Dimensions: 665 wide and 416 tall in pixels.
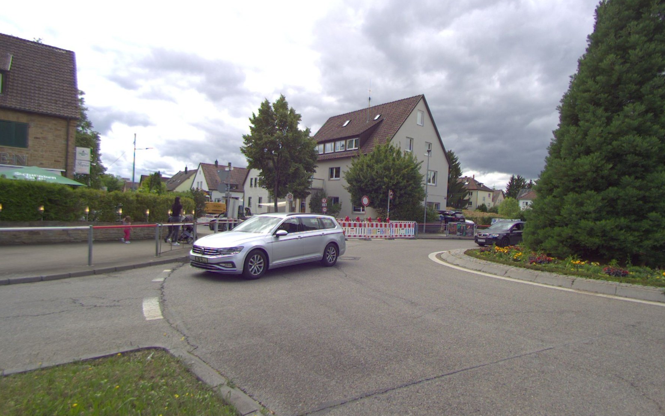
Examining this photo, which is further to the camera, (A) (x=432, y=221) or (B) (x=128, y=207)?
(A) (x=432, y=221)

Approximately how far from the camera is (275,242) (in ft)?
29.3

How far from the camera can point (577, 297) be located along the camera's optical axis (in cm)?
704

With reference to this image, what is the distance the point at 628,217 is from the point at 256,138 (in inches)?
1098

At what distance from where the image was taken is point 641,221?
9900 millimetres

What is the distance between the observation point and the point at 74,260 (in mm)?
8809

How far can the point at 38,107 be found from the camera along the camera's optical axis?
2189 centimetres

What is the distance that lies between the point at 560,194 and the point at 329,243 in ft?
23.6

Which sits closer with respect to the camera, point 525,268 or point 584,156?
point 525,268

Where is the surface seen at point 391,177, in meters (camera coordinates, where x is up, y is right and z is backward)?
(2.16, 4.38, -27.54)

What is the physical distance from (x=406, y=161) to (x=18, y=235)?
75.9 ft

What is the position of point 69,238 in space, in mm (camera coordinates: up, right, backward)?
(-985, -8939, -12406)

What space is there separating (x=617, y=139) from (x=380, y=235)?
49.5ft

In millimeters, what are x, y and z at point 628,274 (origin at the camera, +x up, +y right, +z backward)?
(-1506, 6972, -8812)

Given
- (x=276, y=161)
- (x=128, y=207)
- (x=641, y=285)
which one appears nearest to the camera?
(x=641, y=285)

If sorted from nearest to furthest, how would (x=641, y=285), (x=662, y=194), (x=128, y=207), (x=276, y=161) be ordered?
(x=641, y=285) → (x=662, y=194) → (x=128, y=207) → (x=276, y=161)

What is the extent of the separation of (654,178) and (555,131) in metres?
3.31

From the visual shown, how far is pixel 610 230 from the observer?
1003cm

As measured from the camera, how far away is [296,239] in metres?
9.47

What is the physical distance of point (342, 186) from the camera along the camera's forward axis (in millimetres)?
37146

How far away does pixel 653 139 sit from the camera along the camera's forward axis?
10.3 meters

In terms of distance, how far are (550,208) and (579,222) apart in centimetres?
128

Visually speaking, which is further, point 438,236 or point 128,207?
point 438,236
